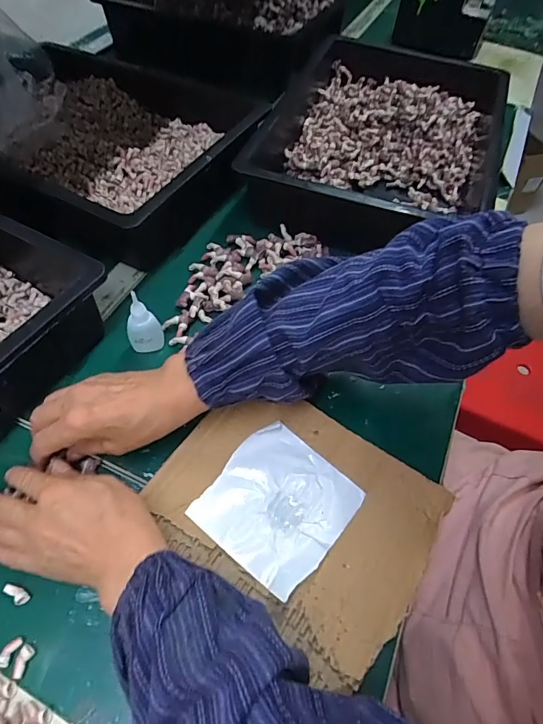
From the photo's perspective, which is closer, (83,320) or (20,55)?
(83,320)

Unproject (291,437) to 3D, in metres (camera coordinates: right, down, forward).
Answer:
(0.020, 0.072, 0.412)

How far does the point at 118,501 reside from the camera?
330mm

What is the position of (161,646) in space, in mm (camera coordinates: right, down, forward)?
(-65, 168, 253)

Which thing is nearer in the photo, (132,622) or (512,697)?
(132,622)

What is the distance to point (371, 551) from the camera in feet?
1.186

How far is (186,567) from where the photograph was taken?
11.55 inches

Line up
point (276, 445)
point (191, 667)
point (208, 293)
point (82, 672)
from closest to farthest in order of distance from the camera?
point (191, 667), point (82, 672), point (276, 445), point (208, 293)

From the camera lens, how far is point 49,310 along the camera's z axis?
0.379 meters

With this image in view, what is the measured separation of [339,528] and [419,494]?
0.083 metres

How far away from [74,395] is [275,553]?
211 mm

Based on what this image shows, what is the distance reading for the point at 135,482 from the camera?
0.396 meters

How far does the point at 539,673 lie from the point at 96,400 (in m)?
0.404

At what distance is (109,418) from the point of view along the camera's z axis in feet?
1.132

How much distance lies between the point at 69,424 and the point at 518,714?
1.338 ft

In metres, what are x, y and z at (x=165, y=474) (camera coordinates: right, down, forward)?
(-0.095, 0.101, 0.386)

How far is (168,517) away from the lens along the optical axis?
1.218ft

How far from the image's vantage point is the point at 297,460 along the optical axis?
404 mm

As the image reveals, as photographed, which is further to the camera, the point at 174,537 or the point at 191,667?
the point at 174,537

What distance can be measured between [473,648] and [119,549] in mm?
308

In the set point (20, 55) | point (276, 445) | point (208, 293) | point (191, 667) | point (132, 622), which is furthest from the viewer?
point (20, 55)

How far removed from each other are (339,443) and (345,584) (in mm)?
124

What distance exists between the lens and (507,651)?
0.342 meters
